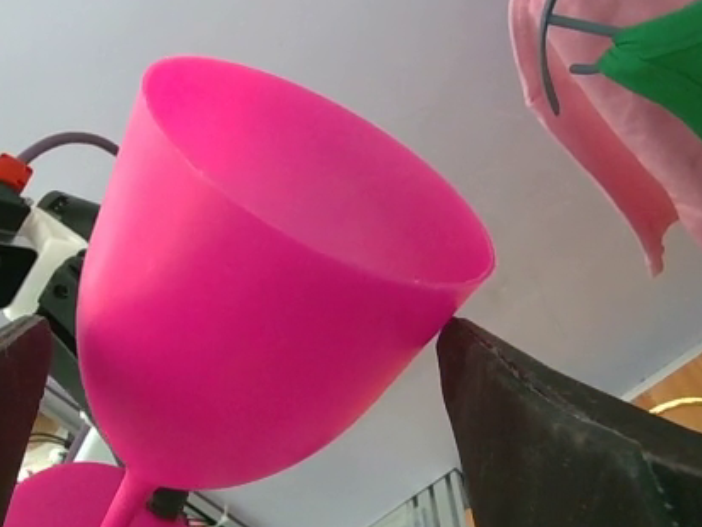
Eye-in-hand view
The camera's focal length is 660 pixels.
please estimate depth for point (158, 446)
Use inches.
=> about 5.7 inches
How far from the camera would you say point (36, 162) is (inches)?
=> about 28.7 inches
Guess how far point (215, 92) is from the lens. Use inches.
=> about 6.4 inches
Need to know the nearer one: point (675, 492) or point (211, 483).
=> point (675, 492)
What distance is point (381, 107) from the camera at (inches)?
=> about 27.8 inches
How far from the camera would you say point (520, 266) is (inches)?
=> about 31.2 inches
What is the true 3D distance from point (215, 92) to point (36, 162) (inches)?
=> about 25.9 inches
